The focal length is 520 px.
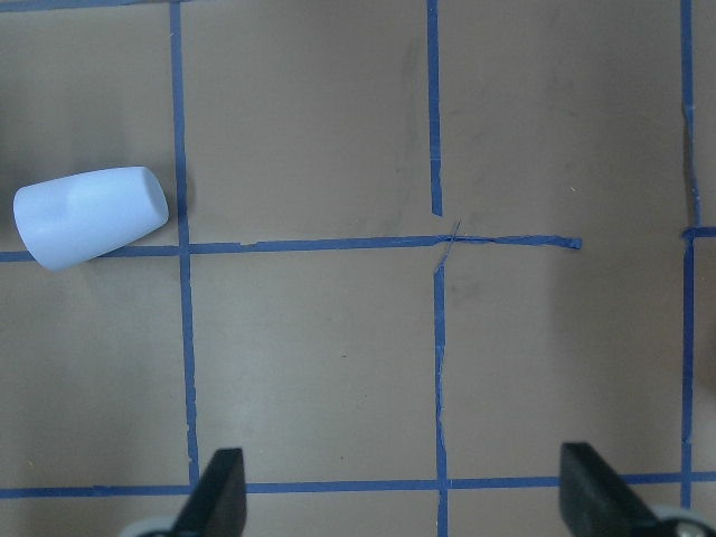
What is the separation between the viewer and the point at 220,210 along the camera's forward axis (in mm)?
502

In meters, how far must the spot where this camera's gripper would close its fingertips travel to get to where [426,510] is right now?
0.404

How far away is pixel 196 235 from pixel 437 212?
0.234 m

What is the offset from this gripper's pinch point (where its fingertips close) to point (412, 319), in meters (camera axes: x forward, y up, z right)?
(0.344, 0.008, 0.039)

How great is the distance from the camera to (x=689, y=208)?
493 mm

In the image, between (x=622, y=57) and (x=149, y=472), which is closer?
(x=622, y=57)

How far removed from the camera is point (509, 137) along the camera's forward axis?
492 millimetres

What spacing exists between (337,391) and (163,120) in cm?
31.0

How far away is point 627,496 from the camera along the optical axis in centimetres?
11.5

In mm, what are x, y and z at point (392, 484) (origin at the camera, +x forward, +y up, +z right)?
(515, -214, 31)

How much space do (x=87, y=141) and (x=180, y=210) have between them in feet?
0.365

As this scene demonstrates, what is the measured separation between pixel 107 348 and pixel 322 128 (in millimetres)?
301

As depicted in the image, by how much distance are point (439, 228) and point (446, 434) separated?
7.94 inches

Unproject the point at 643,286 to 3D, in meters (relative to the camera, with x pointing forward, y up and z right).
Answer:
(0.498, -0.018, 0.272)

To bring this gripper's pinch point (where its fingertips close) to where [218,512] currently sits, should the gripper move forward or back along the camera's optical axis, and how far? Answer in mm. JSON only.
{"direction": "back", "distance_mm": 40}

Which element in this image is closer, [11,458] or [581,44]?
[581,44]

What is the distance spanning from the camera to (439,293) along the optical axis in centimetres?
50.2

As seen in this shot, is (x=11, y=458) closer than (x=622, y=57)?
No

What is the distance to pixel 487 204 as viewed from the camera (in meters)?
0.496

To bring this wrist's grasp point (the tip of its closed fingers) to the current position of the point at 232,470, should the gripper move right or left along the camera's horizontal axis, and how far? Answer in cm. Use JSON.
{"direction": "left", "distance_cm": 4.4}

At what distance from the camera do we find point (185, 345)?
1.673 feet

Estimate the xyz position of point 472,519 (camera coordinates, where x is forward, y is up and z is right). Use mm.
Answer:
(516, -249, 111)

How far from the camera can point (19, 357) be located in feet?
1.684

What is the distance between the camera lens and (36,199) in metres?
0.440

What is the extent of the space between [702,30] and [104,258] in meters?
0.608
